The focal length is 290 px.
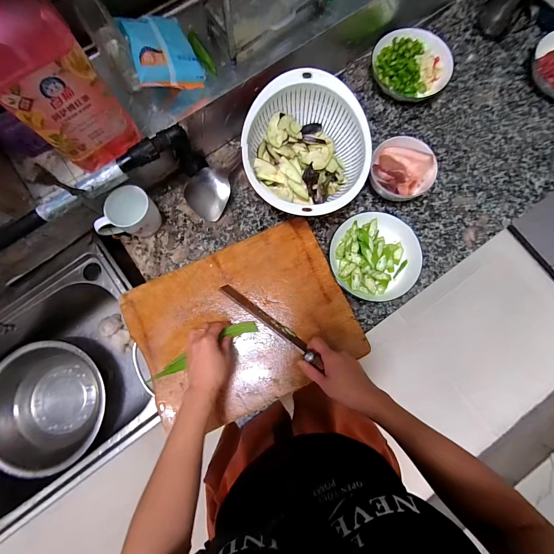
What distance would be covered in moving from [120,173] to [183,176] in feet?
0.496

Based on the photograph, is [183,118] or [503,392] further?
[503,392]

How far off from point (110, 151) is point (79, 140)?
6.1 cm

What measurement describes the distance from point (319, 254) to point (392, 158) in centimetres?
23.1

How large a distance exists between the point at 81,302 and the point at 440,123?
93.6cm

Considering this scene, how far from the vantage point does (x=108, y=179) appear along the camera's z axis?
46.8 cm

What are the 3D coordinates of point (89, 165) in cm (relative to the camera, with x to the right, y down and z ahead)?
(-30.3, -17.9, 46.2)

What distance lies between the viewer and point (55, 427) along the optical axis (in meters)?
0.682

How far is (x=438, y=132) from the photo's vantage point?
2.033ft

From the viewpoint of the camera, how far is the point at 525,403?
1150 mm

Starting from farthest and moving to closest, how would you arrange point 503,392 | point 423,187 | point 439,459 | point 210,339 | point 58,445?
point 503,392 > point 58,445 > point 423,187 > point 210,339 > point 439,459

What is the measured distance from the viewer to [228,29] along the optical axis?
44.7 centimetres

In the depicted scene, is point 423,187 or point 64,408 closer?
point 423,187

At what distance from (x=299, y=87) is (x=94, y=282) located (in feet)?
1.835

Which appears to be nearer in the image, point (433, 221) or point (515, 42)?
point (433, 221)

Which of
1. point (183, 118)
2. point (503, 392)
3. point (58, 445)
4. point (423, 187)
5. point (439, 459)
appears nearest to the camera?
point (439, 459)

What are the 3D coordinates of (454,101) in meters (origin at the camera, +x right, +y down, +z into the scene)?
(0.391, -0.385, 0.630)

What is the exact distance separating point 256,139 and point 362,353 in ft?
1.492

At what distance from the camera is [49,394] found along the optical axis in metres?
0.694

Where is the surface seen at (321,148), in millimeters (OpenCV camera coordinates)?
(88, -253, 565)

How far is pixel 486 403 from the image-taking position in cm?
121.3

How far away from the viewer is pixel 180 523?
324 mm

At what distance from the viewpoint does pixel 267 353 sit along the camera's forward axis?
0.522 metres
